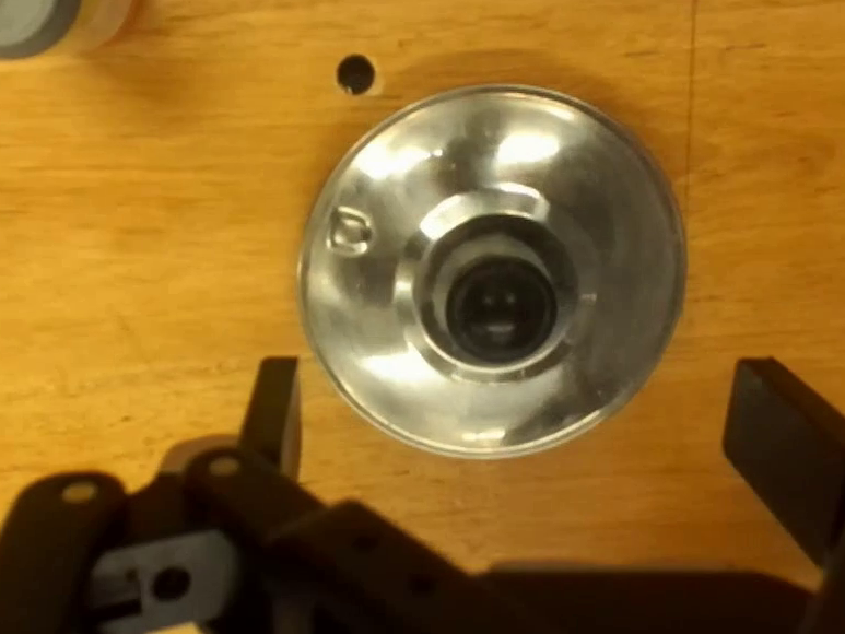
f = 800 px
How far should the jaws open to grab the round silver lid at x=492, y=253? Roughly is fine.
92 millimetres

